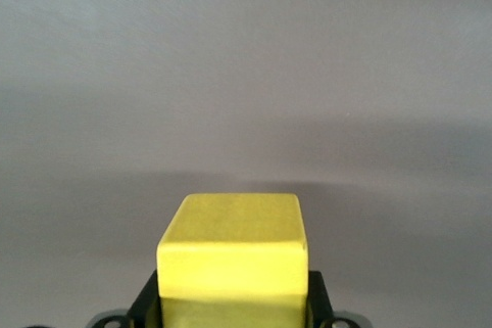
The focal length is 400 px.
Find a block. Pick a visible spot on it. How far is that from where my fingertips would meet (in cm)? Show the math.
Where the fingertips would meet: at (239, 292), depth: about 16.4 cm
Block: at (233, 282), depth: about 13.0 cm
Forward = object depth - fingertip depth = 13.0 - 16.4 = -3.4 cm
Right of the fingertips: about 0.0 cm
Down from the fingertips: about -1.6 cm
Straight-line distance = sqrt(forward^2 + right^2 + down^2) = sqrt((-3.4)^2 + 0.0^2 + (-1.6)^2) = 3.8 cm
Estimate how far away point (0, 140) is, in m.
0.238
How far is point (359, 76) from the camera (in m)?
0.226
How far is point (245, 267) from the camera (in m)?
0.129
